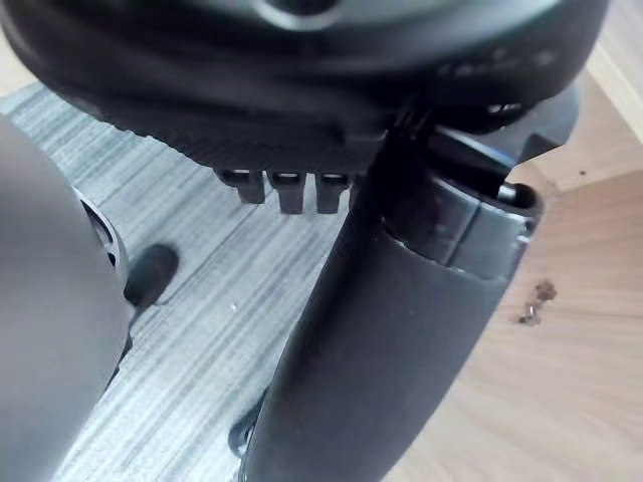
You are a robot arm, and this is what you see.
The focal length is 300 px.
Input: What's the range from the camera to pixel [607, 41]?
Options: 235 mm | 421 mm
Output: 235 mm
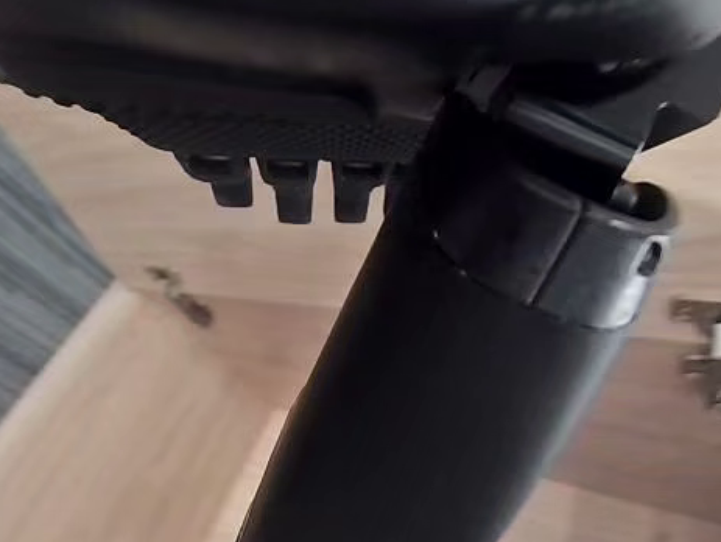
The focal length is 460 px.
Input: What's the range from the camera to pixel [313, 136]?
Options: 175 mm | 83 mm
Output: 83 mm
